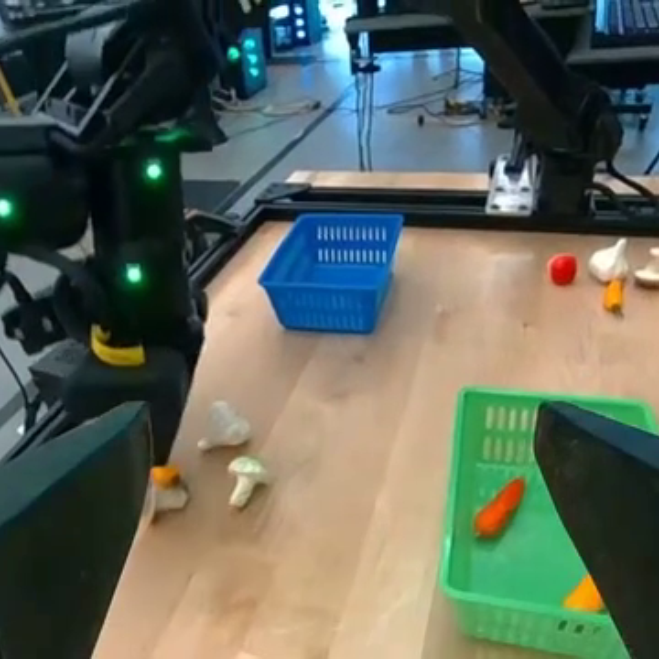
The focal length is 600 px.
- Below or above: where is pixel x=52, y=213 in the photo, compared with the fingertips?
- above
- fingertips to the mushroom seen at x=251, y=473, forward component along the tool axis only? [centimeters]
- 24.5cm
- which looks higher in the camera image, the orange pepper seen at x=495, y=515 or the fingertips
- the fingertips
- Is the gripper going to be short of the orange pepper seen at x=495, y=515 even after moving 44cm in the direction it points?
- no
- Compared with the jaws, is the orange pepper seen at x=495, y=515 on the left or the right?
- right
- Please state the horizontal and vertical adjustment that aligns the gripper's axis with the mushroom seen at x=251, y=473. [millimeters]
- left 37mm, then down 167mm
